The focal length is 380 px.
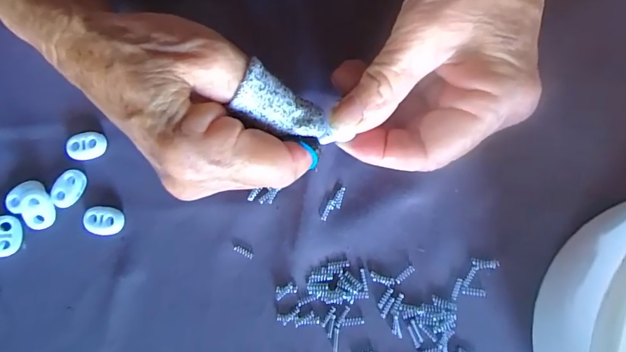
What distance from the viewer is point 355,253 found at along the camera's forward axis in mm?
207

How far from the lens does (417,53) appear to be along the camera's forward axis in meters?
0.157

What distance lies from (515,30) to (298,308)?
0.534 feet

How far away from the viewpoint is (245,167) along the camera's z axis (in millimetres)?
151

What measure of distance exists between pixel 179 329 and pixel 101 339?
46 mm

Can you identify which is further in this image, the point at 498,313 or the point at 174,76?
the point at 498,313

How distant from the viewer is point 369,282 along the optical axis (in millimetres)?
204

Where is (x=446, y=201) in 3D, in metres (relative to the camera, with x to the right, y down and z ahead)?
(0.071, 0.014, 0.206)

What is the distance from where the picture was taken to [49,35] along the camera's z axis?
0.151m

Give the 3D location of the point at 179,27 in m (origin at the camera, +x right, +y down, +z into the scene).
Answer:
(-0.052, -0.057, 0.146)

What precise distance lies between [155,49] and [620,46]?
0.236 metres

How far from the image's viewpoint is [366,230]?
20.7 cm

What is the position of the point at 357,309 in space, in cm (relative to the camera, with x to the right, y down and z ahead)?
(2.3, 7.0, 20.3)

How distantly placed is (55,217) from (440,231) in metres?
0.216

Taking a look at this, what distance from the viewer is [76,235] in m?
0.215

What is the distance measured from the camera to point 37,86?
22.9cm

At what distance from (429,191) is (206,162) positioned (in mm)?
121

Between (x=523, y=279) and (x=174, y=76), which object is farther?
(x=523, y=279)

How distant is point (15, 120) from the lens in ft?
0.727

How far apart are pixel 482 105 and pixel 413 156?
34 millimetres
